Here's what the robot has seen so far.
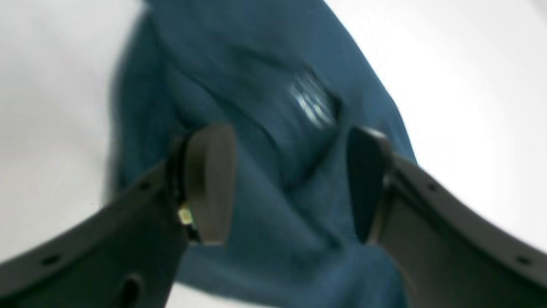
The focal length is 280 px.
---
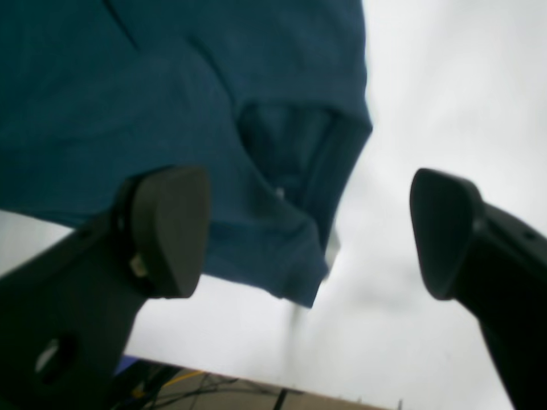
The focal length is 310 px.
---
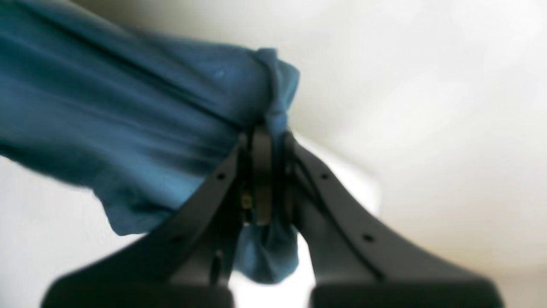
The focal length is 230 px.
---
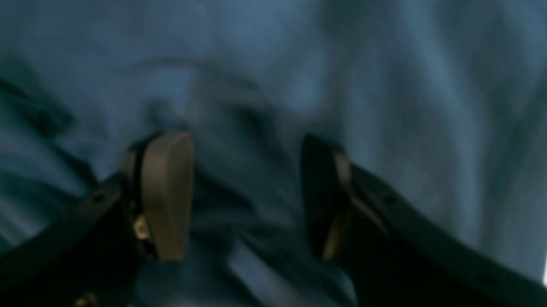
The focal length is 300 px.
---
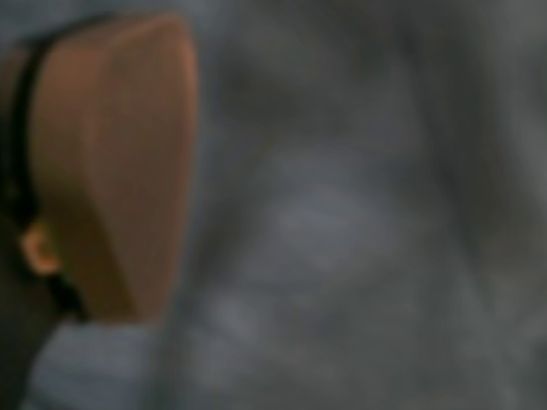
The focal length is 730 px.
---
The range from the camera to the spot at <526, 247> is 0.183m.
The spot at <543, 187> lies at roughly 0.179m from the camera.
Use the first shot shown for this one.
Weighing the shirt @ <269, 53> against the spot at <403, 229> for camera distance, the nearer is the spot at <403, 229>.
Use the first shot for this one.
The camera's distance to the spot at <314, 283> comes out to 0.239m.
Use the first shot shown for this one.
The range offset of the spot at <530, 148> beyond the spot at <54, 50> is 0.143m.
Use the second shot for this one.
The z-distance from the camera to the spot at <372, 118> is 0.196m.
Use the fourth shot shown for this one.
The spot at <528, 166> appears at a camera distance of 0.134m.
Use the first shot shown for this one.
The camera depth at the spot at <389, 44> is 0.334m.
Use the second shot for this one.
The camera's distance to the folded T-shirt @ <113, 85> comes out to 0.242m.
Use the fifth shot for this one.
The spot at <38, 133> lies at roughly 0.079m from the camera.
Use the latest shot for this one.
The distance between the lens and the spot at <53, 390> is 0.214m.
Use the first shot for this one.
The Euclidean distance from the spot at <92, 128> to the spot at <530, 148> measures 0.525m.
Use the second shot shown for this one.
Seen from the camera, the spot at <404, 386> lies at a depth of 0.197m.
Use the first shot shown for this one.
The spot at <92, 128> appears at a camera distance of 0.225m.
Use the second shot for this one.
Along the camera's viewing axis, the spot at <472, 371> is 0.184m out.
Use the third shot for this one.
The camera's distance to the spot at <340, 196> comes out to 0.074m.
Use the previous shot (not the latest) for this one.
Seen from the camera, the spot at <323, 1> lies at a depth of 0.127m.
